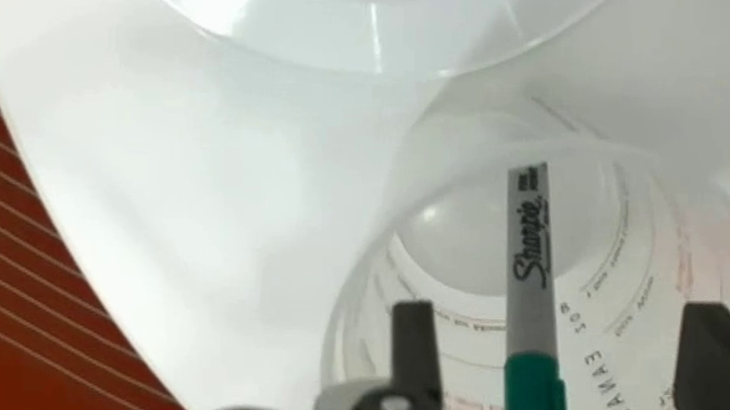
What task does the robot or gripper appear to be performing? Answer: It appears to be either placing a marker into a container or removing it from one.
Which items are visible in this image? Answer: A Sharpie marker, a translucent round container, part of a clear rounded object, a white surface and the dark gripper fingers are visible.
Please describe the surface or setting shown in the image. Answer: The scene shows a smooth white surface with a curved edge, beside a reddish-brown area with pale parallel lines.
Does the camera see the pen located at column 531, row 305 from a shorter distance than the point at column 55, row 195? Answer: Yes
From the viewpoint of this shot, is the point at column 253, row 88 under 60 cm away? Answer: Yes
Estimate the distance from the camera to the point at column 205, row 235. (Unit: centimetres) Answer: Around 28.3 cm
